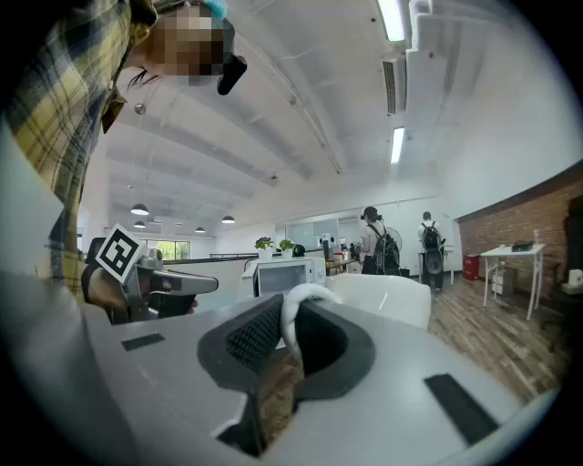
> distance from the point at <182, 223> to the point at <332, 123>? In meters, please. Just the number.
6.93
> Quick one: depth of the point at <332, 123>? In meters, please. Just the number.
2.36
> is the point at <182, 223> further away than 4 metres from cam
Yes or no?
yes
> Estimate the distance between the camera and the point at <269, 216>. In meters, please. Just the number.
5.33
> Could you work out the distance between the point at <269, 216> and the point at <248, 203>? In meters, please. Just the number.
1.31
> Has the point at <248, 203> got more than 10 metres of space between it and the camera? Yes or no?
no
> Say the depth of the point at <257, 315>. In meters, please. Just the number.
0.07
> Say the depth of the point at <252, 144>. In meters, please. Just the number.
3.10
